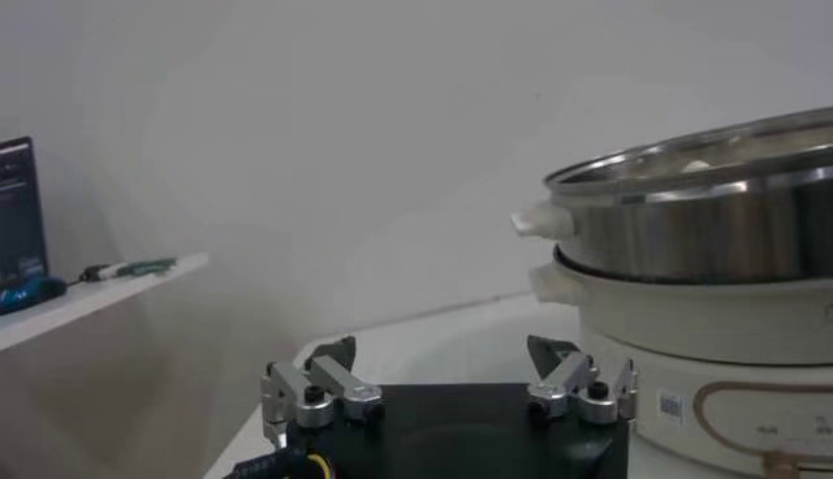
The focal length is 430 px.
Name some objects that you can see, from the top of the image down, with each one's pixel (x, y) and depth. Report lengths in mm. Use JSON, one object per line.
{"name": "black monitor", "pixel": [22, 244], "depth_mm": 697}
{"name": "white electric steamer pot", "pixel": [703, 260], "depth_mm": 265}
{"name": "blue computer mouse", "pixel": [37, 290], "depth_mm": 520}

